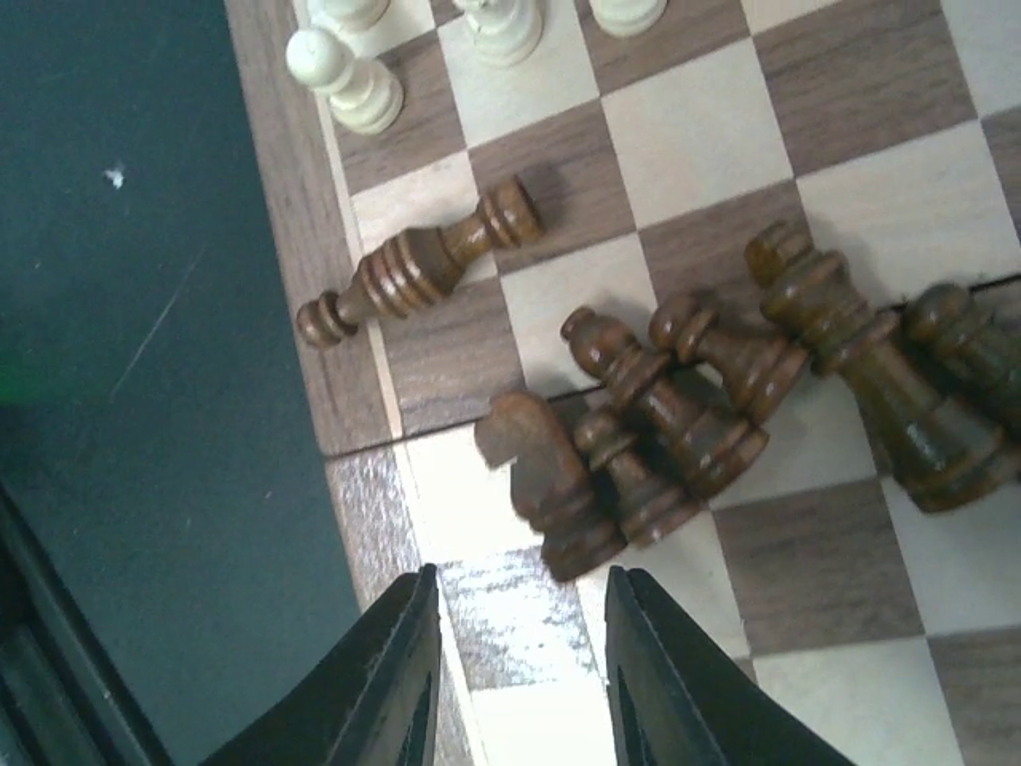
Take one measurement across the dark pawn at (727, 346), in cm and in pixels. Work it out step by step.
Actual size ≈ 2.7 cm
Endpoints: (665, 300), (787, 391)
Size in pixels = √((787 - 665)² + (391 - 300)²) = 152 px
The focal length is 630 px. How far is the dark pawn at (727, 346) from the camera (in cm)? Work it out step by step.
Depth = focal length × actual size / size in pixels = 630 × 2.7 / 152 = 11.2 cm
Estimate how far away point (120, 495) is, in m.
0.20
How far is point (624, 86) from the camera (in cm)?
12.8
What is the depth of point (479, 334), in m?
0.14
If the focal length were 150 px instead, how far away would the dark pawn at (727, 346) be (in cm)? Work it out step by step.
Depth = focal length × actual size / size in pixels = 150 × 2.7 / 152 = 2.7 cm
